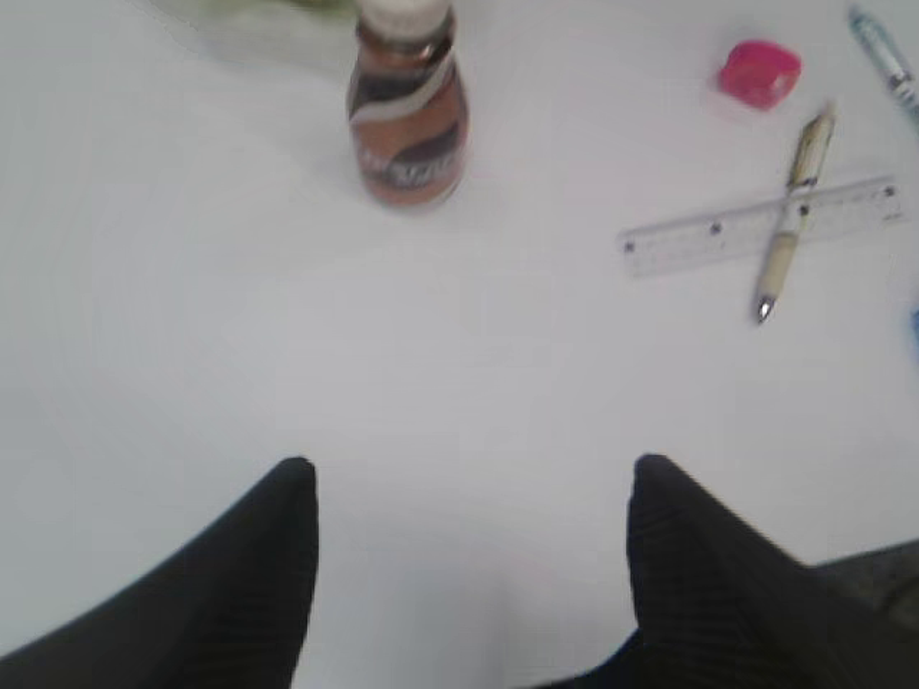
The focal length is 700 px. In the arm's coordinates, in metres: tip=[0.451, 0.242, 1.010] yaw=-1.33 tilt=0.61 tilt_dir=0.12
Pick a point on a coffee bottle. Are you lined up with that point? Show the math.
Coffee bottle: at (407, 99)
Going straight down, the gripper lands at: (425, 498)
Error right in the picture ≈ -0.015 m
Error up in the picture ≈ 0.158 m
Picture right, in the arm's axes = (cos(yaw), sin(yaw)) = (cos(-1.33), sin(-1.33)) = (0.238, -0.971)
Picture up, in the arm's axes = (-sin(yaw), cos(yaw)) = (0.971, 0.238)
Move = error right · picture right + error up · picture up = -0.015 · (0.238, -0.971) + 0.158 · (0.971, 0.238) = (0.150, 0.052) m
New position = tip + move = (0.451, 0.242) + (0.150, 0.052) = (0.601, 0.294) m
Length of the move = √(0.150² + 0.052²) = 0.159 m
Lined up (within 0.02 m)? 0.159 ≥ 0.02, so no
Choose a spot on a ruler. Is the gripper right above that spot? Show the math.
Ruler: at (691, 243)
Going straight down, the gripper lands at: (425, 498)
Error right in the picture ≈ 0.148 m
Error up in the picture ≈ 0.142 m
Picture right, in the arm's axes = (cos(yaw), sin(yaw)) = (cos(-1.33), sin(-1.33)) = (0.238, -0.971)
Picture up, in the arm's axes = (-sin(yaw), cos(yaw)) = (0.971, 0.238)
Move = error right · picture right + error up · picture up = 0.148 · (0.238, -0.971) + 0.142 · (0.971, 0.238) = (0.173, -0.110) m
New position = tip + move = (0.451, 0.242) + (0.173, -0.110) = (0.624, 0.132) m
Length of the move = √(0.173² + (-0.110)²) = 0.205 m
Lined up (within 0.02 m)? 0.205 ≥ 0.02, so no
